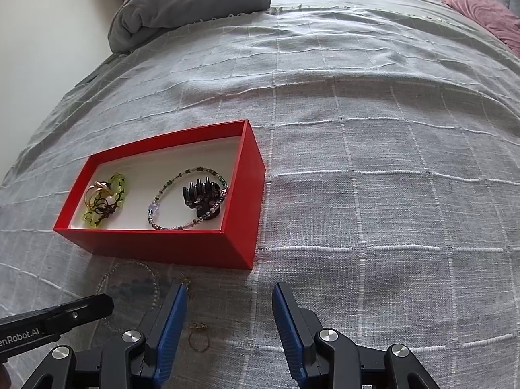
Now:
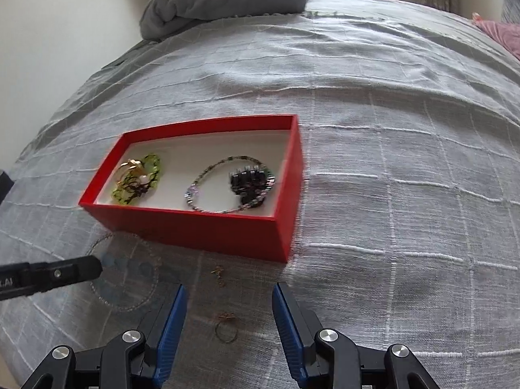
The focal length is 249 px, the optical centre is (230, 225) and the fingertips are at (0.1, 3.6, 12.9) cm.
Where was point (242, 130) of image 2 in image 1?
[199, 141]
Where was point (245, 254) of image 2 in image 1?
[210, 264]
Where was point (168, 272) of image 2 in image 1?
[142, 287]
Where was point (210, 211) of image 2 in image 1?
[166, 228]
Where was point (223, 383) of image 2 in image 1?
out of view
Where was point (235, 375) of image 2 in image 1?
[211, 382]
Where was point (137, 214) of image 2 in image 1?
[106, 235]
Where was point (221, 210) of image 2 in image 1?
[178, 225]
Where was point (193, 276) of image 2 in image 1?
[165, 290]
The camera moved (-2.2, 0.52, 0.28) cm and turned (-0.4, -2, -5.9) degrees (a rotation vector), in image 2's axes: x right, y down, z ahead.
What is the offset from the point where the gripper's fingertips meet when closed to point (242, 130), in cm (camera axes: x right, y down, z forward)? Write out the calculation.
Match in image 1: (199, 141)
Lens distortion: too large to triangulate
Depth ≈ 19.0 cm
Right of the camera ≈ 1.0 cm
Down from the camera ≈ -7.7 cm
Offset = (right, down, depth) − fingertips = (1.0, -7.7, 19.0) − (0.1, 3.6, 12.9) = (0.9, -11.3, 6.1) cm
Would closing now pinch that exact spot? no
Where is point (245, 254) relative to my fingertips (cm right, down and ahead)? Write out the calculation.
Match in image 1: (210, 264)
Lens distortion: small
Without the rotation = (210, 264) rotated by (0.4, 2, 5.9) degrees = (215, 260)
Disparity in x = 215 − 245 = -30 px
Pixels from centre = 215 − 230 = -15 px
Depth = (focal length × move right − pixels from centre × move ahead) / disparity = (249 × (-2.2) − (-15) × 0.28) / (-30) = (-547.8 − (-4.2)) / (-30) = -543.6 / (-30) = 18.1 cm
Right of the camera = (x − centre x) × depth / focal length = (245 − 230) × 18.1 / 249 = 1.1 cm
Down from the camera = (y − centre y) × depth / focal length = (254 − 225) × 18.1 / 249 = 2.1 cm
Offset = (right, down, depth) − fingertips = (1.1, 2.1, 18.1) − (0.1, 3.6, 12.9) = (1.0, -1.5, 5.2) cm
Would closing now pinch that exact spot? no
